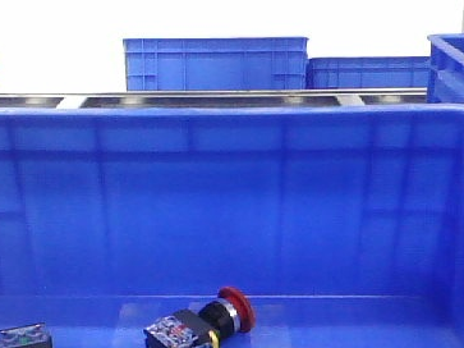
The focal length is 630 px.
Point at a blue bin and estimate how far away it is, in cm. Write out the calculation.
Pixel: (171, 64)
Endpoints: (126, 65), (306, 63)
Size in pixels = sqrt((306 - 126)^2 + (65 - 63)^2) = 180 px
True size ≈ 42.9 cm
Depth = focal length * true size / size in pixels = 630 * 42.9 / 180 = 150.2 cm
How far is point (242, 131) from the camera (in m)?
0.465
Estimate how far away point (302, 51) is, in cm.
149.7
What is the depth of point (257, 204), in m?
0.492
